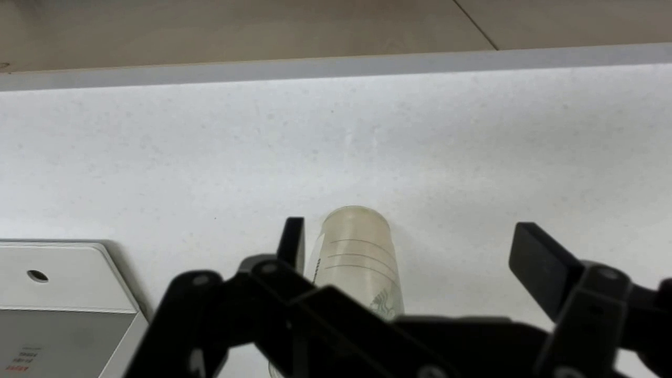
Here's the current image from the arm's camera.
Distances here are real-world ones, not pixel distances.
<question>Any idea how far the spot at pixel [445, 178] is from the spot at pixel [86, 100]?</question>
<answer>29.1 cm</answer>
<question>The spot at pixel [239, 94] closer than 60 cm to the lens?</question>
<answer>Yes</answer>
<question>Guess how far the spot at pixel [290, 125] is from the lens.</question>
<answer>29.9 cm</answer>
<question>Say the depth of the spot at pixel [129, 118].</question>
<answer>30.8 cm</answer>
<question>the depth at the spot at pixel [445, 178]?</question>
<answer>31.5 cm</answer>
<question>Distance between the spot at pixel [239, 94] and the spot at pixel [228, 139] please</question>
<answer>4.2 cm</answer>
